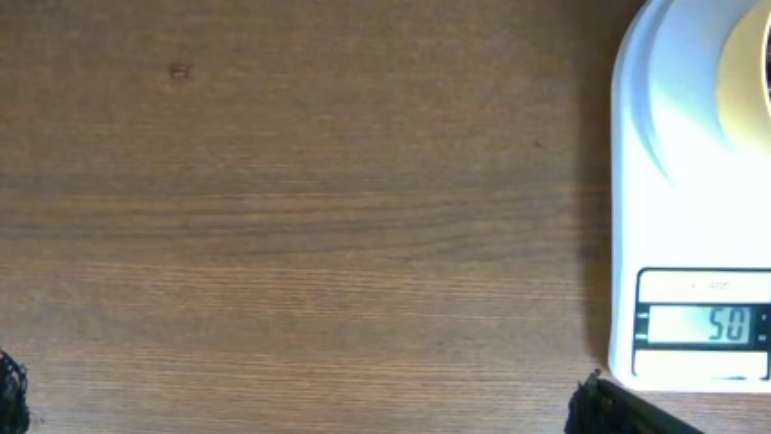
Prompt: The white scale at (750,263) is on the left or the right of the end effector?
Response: Right.

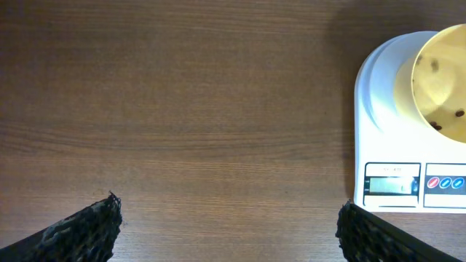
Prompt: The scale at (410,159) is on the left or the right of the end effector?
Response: Right.

